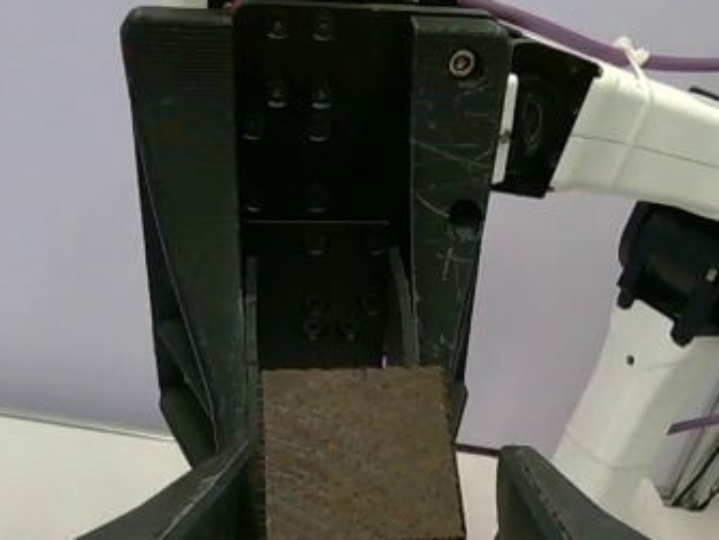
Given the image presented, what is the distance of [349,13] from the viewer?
0.19 meters

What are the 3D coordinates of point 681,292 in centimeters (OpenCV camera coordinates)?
(19.1, 1.3, 48.6)

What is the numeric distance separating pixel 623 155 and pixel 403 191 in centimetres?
21.7

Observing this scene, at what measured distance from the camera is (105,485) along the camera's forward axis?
29.57 inches

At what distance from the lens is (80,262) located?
820mm

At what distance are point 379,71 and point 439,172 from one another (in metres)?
0.03

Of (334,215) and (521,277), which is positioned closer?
(334,215)

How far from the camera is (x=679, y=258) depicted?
0.48m

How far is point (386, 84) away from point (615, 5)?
56.7 cm

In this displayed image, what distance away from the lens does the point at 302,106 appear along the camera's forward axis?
195 mm

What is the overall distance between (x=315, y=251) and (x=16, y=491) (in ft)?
2.04

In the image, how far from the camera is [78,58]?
0.74 metres

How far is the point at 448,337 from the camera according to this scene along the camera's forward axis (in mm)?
178

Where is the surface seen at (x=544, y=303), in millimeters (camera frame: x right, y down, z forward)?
(190, 34, 851)

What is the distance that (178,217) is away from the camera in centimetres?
17.6

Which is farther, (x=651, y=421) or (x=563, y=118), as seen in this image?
(x=651, y=421)

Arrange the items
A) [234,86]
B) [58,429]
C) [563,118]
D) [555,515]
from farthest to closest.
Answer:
1. [58,429]
2. [563,118]
3. [234,86]
4. [555,515]
